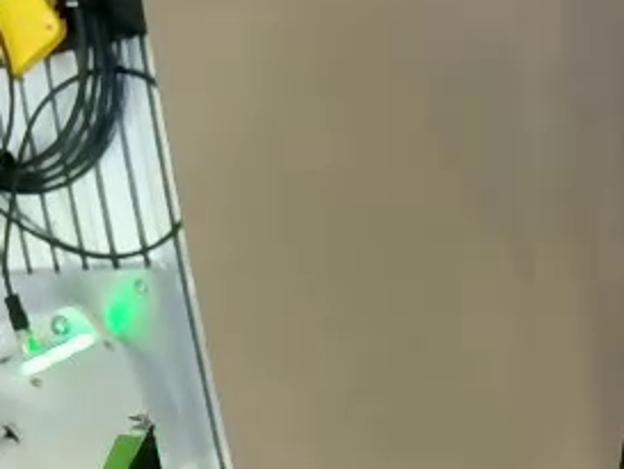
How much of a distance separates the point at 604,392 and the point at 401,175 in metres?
0.14

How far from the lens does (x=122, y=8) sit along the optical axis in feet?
1.86

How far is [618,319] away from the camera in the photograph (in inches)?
14.58

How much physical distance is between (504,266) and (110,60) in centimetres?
34.1

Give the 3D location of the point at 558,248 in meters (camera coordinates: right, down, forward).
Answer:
(0.114, 0.006, 0.372)

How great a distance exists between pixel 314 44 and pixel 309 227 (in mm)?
91

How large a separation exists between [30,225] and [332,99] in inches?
14.20

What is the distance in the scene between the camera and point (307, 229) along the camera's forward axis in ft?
1.36

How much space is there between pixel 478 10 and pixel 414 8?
30 millimetres

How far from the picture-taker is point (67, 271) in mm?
651

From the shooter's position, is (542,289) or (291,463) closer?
(542,289)

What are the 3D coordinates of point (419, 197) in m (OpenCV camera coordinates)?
(0.051, -0.017, 0.390)

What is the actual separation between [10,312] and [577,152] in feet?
1.48

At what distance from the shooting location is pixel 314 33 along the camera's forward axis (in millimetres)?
389

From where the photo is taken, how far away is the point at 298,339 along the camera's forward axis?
16.99 inches

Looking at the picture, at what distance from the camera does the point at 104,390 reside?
0.61 m

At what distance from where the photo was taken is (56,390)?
0.57 meters

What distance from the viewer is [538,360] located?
1.275ft

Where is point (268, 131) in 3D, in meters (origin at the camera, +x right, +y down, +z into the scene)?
(-0.022, -0.051, 0.409)
